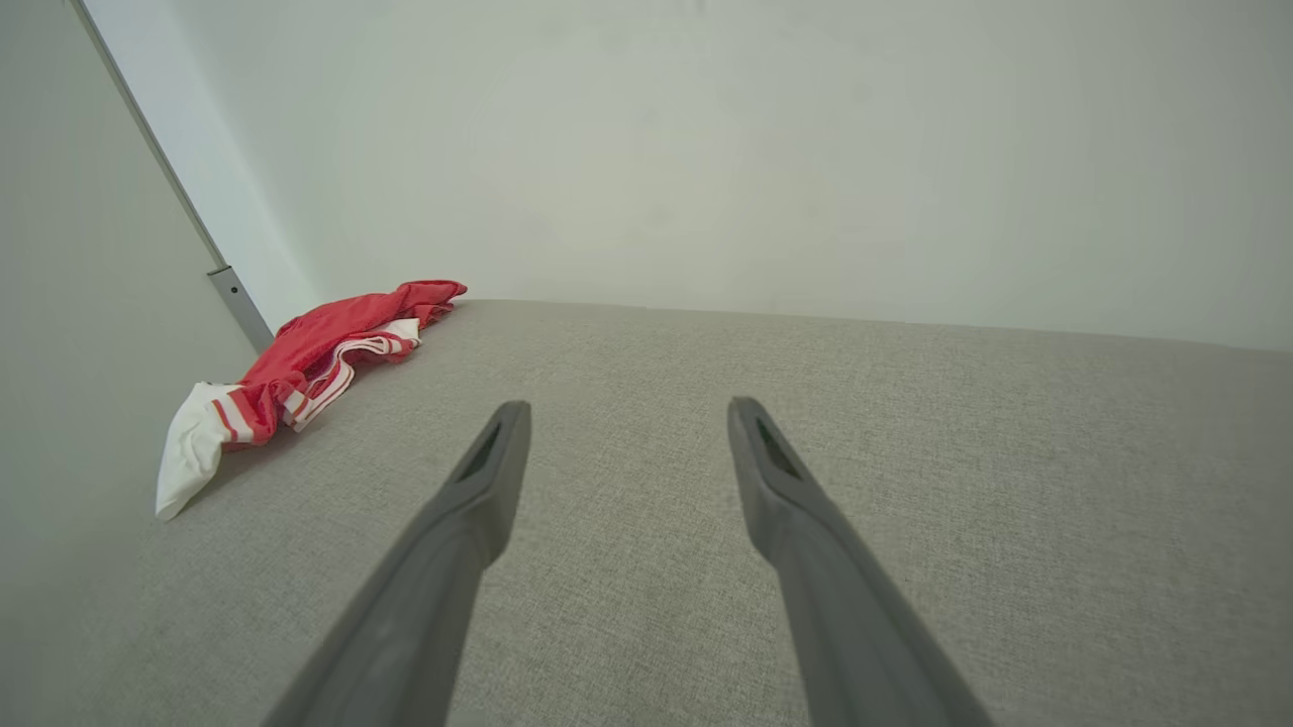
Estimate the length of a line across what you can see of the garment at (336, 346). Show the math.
Real size ≈ 30.1 cm
Edge pixels: (160, 467), (434, 280)
Apparent size = √((434 - 160)² + (467 - 280)²) = 332 px
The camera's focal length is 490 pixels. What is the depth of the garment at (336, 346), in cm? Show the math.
Depth = focal length × real size / apparent size = 490 × 30.1 / 332 = 44.4 cm
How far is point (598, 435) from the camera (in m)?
0.28
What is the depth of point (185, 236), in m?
0.88
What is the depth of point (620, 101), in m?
0.55
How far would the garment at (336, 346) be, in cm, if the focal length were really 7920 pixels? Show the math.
Depth = focal length × real size / apparent size = 7920 × 30.1 / 332 = 718.0 cm
